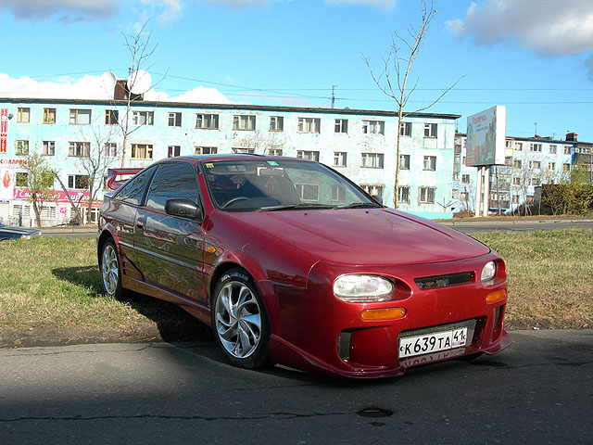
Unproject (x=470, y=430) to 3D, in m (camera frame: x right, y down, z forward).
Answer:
(0.82, 0.98, 2.74)

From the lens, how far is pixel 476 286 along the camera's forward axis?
11.8 ft

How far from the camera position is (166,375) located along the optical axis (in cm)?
369

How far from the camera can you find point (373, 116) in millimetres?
51688

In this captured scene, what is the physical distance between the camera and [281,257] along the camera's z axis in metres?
3.54

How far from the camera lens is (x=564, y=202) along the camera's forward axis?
43219mm

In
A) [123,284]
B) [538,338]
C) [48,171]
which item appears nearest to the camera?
[538,338]

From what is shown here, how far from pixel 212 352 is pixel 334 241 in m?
1.36

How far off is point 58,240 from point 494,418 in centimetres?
1122

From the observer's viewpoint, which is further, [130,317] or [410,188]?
[410,188]

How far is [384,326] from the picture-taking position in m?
3.28

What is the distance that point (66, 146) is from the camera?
5028 centimetres

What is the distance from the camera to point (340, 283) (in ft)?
10.7

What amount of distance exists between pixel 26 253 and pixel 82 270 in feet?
8.36

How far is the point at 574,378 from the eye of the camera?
3.57 m

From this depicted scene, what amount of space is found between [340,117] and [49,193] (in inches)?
1006

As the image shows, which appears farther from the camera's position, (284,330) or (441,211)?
(441,211)

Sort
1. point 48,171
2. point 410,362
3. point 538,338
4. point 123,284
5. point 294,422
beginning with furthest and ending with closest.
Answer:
point 48,171
point 123,284
point 538,338
point 410,362
point 294,422

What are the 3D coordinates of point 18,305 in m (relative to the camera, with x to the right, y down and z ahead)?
(-2.57, 0.77, 5.38)

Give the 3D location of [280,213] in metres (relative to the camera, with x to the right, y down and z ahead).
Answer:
(-0.12, -0.06, 4.24)

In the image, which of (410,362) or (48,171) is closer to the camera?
(410,362)

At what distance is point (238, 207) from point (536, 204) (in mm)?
46464

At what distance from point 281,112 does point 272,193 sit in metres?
47.4
